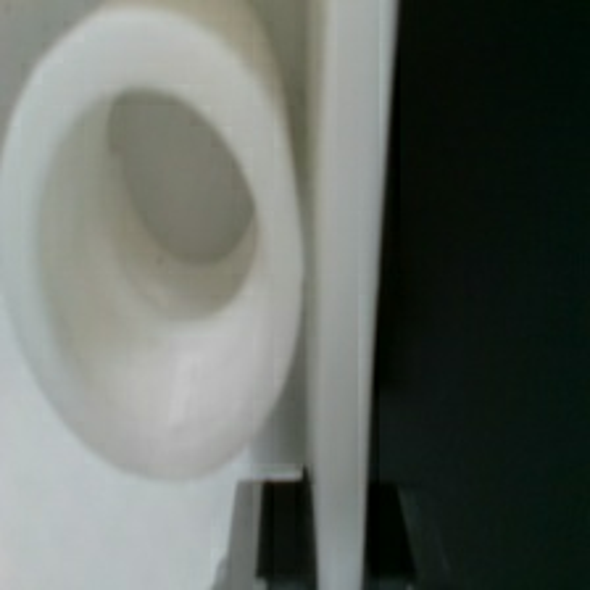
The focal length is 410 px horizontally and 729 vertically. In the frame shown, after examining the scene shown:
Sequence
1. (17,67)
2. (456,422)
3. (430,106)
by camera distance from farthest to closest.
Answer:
1. (456,422)
2. (430,106)
3. (17,67)

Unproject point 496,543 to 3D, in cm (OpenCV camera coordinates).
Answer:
(5.3, 3.8, 11.2)

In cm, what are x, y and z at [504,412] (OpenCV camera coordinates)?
(4.9, 1.6, 10.0)

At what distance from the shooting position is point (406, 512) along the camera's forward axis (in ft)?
0.234

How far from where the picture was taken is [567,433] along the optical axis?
0.337 feet

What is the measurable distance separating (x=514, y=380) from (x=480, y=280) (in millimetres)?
19

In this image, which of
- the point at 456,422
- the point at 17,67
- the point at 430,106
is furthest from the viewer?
the point at 456,422

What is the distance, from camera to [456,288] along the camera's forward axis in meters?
0.089

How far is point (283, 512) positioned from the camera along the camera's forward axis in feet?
0.230

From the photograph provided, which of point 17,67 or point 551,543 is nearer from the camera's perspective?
point 17,67

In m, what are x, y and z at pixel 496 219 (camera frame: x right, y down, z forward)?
(0.040, -0.008, 0.085)

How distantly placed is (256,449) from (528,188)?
0.200 feet

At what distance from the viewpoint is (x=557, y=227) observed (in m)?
0.087

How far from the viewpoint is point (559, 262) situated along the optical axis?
0.089 meters

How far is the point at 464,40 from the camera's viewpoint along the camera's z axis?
2.96 inches

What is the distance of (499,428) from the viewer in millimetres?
101

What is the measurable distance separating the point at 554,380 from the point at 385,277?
0.049 m

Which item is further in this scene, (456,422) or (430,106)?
(456,422)

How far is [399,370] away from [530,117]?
39 millimetres

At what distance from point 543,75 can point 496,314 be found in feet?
0.096

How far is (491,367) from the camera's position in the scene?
96 mm
